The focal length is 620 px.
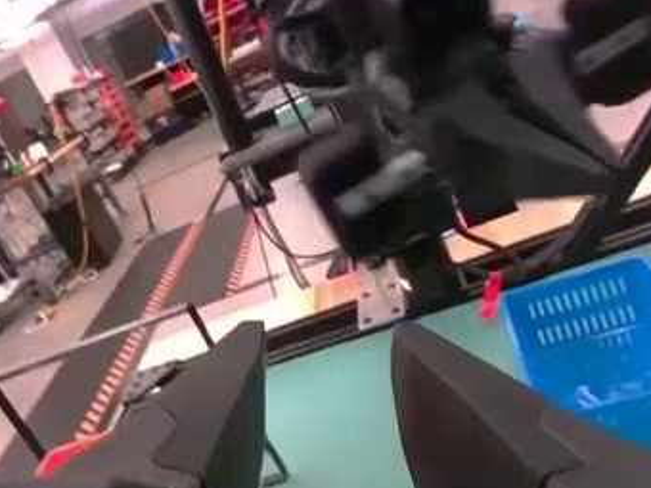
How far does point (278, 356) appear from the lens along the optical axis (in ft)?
2.246

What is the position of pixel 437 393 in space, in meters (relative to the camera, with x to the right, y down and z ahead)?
(0.015, 0.020, 0.085)

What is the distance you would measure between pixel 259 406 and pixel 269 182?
3.195ft

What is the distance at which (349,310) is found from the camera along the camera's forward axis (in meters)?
0.700

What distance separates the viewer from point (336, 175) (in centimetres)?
28.5

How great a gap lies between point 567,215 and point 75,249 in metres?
3.748

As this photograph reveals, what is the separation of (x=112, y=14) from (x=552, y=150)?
5028mm

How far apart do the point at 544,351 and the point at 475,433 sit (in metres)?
0.489

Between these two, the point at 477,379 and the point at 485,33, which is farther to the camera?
the point at 485,33

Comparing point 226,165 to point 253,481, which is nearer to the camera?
point 253,481

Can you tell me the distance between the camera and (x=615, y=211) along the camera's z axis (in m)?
0.589

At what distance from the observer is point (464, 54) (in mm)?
294

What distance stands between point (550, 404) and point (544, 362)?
47.4 cm

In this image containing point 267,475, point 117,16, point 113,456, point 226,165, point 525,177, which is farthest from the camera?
point 117,16

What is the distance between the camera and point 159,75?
4.831 metres

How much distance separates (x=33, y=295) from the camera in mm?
3812

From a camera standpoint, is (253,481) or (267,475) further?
(267,475)

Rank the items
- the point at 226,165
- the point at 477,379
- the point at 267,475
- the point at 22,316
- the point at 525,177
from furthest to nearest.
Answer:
the point at 22,316
the point at 226,165
the point at 267,475
the point at 525,177
the point at 477,379

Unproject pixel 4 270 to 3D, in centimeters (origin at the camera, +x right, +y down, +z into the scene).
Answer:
(-204.5, 17.0, 378.0)

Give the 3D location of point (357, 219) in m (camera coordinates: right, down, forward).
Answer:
(0.014, -0.012, 0.301)

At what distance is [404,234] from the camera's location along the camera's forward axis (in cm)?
31.5

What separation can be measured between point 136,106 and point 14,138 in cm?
95.3

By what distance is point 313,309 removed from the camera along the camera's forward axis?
28.97 inches
